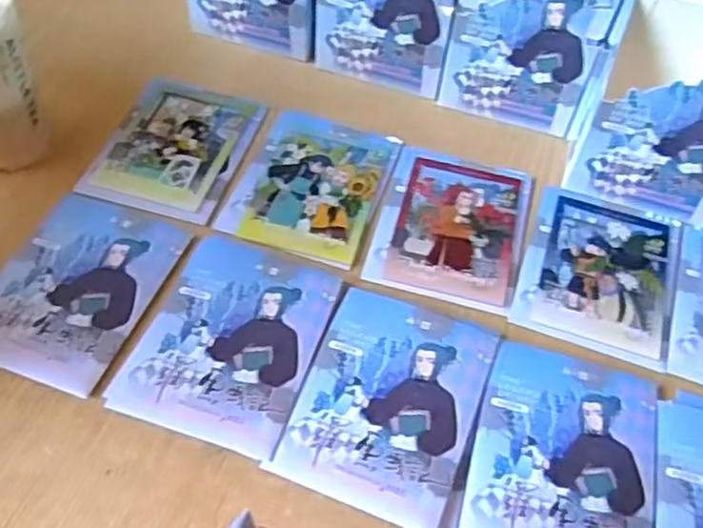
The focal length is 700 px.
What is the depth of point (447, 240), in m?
0.545
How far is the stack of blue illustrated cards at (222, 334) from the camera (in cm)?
47.2
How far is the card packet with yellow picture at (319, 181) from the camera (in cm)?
56.6
